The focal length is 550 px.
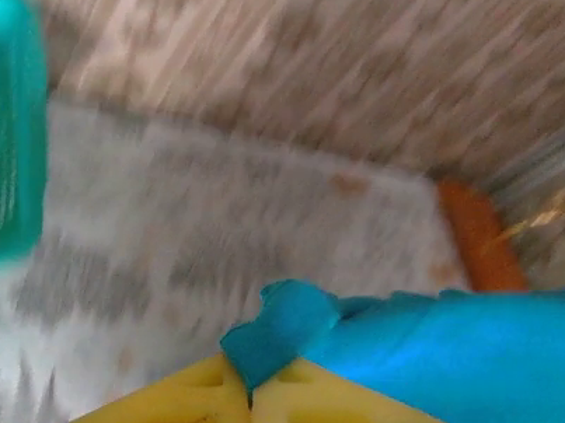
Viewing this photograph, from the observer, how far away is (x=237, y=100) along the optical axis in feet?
2.080

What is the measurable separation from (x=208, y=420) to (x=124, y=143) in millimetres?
519

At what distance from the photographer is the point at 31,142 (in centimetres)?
36.8

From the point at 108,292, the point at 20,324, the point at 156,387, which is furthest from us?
the point at 108,292

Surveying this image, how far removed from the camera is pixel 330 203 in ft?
2.329

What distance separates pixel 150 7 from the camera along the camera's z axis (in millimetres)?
491

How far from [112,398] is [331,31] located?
0.414 m

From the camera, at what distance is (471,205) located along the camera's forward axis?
2.969 ft

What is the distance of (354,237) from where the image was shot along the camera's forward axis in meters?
0.704

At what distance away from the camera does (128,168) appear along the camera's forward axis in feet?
1.782

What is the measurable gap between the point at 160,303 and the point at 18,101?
21.0cm

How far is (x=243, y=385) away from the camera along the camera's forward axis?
78 mm

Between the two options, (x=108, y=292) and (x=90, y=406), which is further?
(x=108, y=292)

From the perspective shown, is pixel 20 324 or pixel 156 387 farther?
pixel 20 324

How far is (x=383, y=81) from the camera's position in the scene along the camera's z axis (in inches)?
26.57

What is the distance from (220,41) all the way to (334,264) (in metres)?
0.286

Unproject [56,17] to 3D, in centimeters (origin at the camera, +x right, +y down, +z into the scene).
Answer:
(-20.5, -17.6, 47.1)

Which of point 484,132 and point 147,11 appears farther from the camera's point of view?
point 484,132

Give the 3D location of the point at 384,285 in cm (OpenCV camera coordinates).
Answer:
(12.4, 9.0, 68.9)

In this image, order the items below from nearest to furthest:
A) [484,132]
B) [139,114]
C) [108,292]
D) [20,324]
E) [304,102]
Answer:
[20,324]
[108,292]
[139,114]
[304,102]
[484,132]

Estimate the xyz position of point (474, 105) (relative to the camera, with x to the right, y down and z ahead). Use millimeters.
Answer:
(267, -148, 774)

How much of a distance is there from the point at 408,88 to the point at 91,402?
0.517 meters

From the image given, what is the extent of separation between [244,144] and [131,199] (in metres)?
0.191
